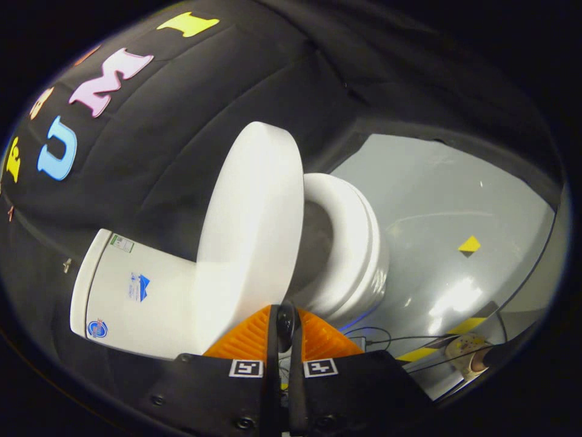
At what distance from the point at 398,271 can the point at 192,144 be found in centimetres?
83.5

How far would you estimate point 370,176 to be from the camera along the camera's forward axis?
0.702 m

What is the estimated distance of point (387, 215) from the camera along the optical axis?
0.585m

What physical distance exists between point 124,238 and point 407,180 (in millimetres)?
889

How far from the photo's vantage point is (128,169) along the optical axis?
56.3 cm

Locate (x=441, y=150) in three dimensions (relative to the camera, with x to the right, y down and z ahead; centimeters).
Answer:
(56.0, -29.8, 53.8)

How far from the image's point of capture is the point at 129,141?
0.501 meters

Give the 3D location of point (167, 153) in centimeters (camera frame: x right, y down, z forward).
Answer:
(-46.3, -28.9, 60.7)

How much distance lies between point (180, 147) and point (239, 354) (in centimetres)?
77.0

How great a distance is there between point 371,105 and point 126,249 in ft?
3.640

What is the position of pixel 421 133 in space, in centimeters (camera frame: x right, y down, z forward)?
(54.8, -41.5, 63.2)

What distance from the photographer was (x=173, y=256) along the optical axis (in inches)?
18.67

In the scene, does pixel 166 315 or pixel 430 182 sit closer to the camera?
pixel 166 315

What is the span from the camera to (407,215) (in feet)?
1.766

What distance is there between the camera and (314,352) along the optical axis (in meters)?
0.074

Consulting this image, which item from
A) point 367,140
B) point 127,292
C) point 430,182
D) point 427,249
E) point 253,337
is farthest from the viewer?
point 367,140

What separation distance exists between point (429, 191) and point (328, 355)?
642 mm

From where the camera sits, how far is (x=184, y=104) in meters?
0.519

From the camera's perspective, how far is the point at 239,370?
54 mm

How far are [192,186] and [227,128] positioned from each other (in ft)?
0.980

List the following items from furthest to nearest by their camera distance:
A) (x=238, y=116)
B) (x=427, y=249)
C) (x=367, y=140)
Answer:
(x=367, y=140), (x=238, y=116), (x=427, y=249)

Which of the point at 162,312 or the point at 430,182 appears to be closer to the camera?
the point at 162,312

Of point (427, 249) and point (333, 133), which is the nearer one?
point (427, 249)
